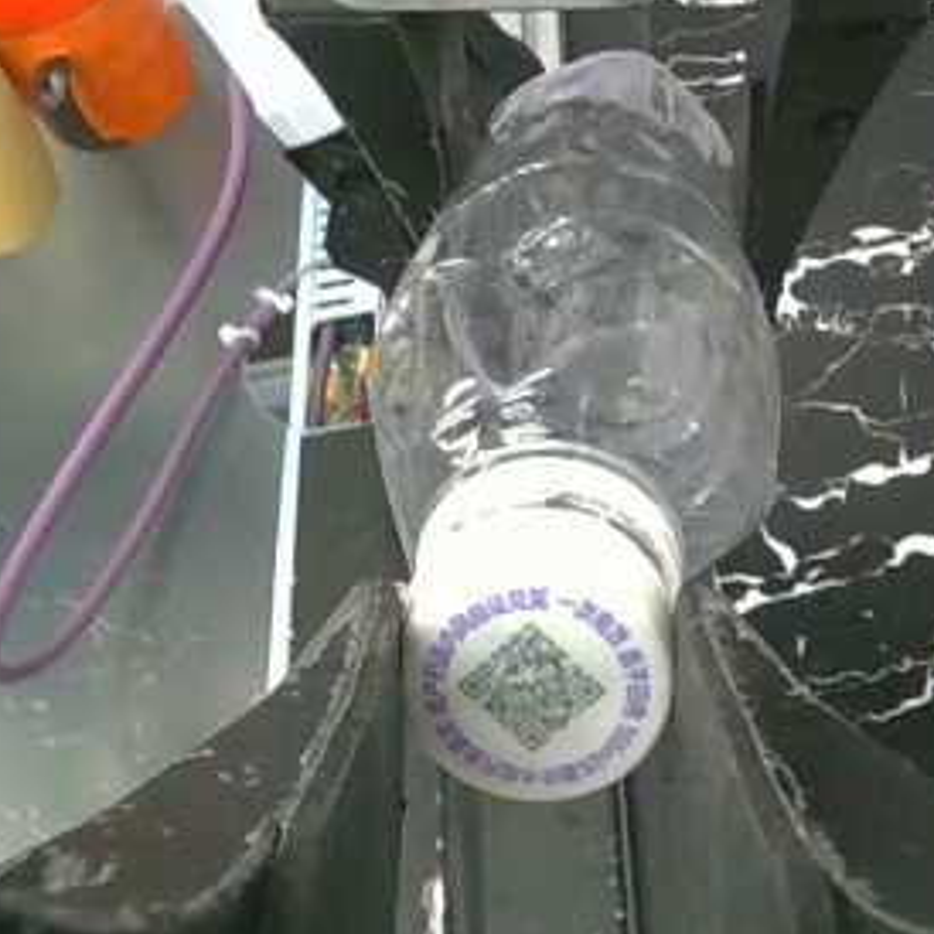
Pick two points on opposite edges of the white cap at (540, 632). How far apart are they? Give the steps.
Real size ≈ 3.7 cm
Endpoints: (528, 799), (553, 456)
Apparent size = √((553 - 528)² + (799 - 456)²) = 344 px
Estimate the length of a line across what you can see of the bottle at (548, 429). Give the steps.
Real size ≈ 5.6 cm
Endpoints: (380, 450), (780, 402)
Apparent size = √((780 - 380)² + (450 - 402)²) = 403 px
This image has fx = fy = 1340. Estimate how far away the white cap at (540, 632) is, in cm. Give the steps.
Depth = focal length × real size / apparent size = 1340 × 3.7 / 344 = 14.4 cm
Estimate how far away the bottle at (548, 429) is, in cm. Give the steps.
Depth = focal length × real size / apparent size = 1340 × 5.6 / 403 = 18.6 cm
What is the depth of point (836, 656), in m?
0.47
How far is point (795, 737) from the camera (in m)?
0.10
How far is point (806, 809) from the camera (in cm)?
8.4
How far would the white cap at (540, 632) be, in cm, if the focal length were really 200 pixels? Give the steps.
Depth = focal length × real size / apparent size = 200 × 3.7 / 344 = 2.2 cm
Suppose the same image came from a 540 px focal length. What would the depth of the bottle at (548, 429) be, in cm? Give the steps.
Depth = focal length × real size / apparent size = 540 × 5.6 / 403 = 7.5 cm
